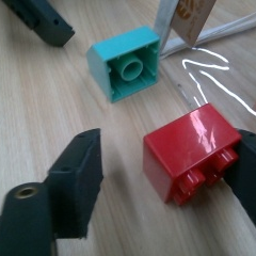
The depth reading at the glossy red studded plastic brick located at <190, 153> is 8.0 centimetres.
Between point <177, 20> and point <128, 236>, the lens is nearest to point <128, 236>.
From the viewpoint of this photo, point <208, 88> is 13.4 centimetres away.
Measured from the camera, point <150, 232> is 9.5 centimetres away.
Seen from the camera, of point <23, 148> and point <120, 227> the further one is point <23, 148>.
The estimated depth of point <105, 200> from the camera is 10.3 centimetres.
